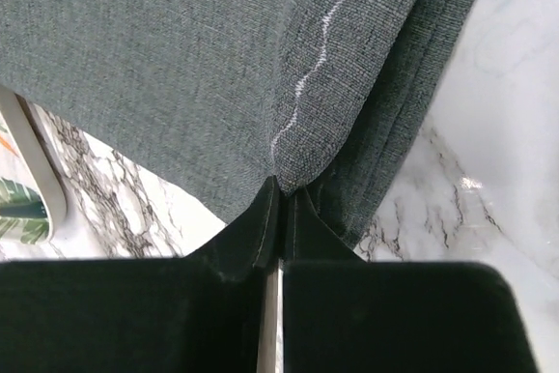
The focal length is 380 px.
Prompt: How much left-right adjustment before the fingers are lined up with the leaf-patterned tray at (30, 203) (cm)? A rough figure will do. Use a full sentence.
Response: The lateral offset of the leaf-patterned tray at (30, 203) from the gripper fingertips is 22 cm to the left.

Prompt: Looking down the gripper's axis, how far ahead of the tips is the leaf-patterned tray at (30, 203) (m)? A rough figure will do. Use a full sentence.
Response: The approach-axis offset between the TCP and the leaf-patterned tray at (30, 203) is 0.08 m.

